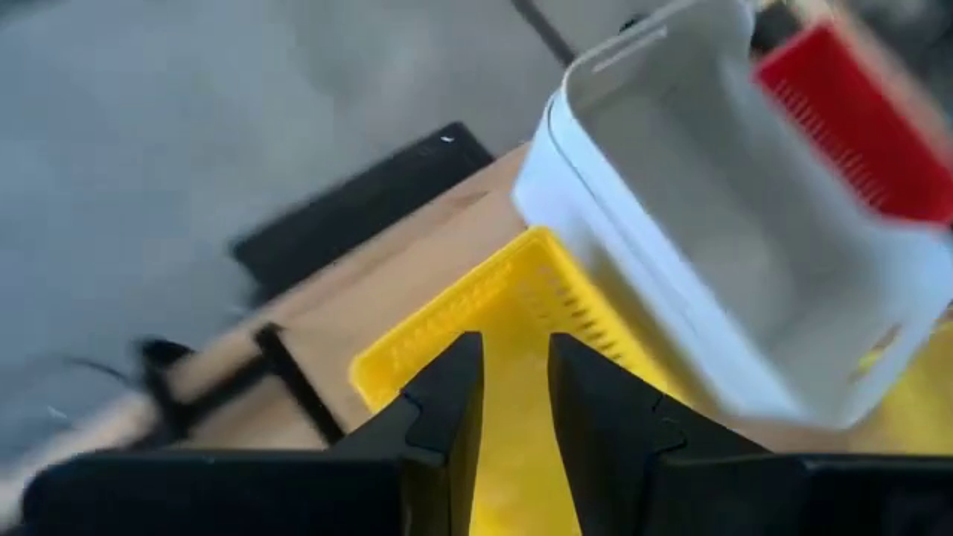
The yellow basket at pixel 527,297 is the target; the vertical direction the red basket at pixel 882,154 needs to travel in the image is down.
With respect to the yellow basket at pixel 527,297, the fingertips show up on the left side of the frame.
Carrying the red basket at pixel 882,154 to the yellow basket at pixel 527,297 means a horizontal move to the left in the frame.
